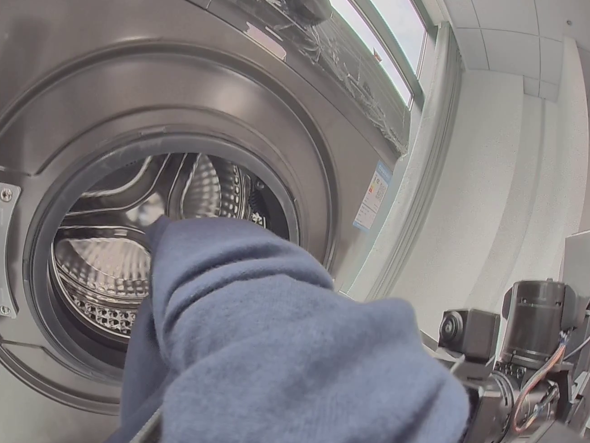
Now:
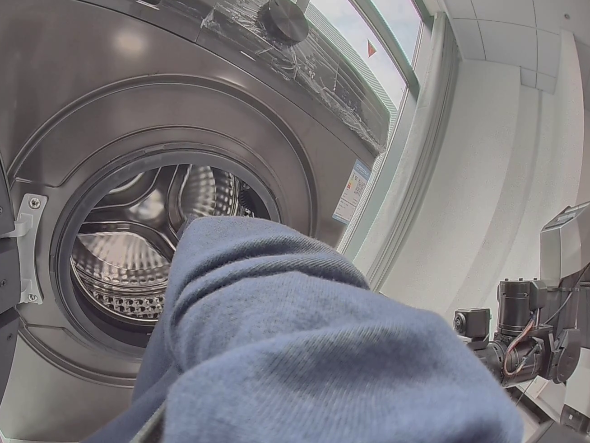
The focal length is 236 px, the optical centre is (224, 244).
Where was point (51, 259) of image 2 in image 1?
[25, 265]
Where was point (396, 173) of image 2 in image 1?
[402, 184]
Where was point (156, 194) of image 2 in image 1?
[156, 197]
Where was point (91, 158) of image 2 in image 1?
[76, 140]
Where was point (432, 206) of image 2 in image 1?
[437, 217]
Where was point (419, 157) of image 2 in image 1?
[424, 168]
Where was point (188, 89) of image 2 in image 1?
[196, 63]
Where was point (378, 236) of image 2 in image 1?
[383, 248]
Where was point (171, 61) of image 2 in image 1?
[178, 29]
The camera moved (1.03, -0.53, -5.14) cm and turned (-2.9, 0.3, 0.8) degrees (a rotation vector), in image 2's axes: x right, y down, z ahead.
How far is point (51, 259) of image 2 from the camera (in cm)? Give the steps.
In image 1: (25, 265)
Lens distortion: too large to triangulate
Estimated depth ≈ 22.3 cm
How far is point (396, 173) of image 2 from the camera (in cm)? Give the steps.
In image 1: (402, 184)
Lens distortion: too large to triangulate
Estimated depth ≈ 158.1 cm
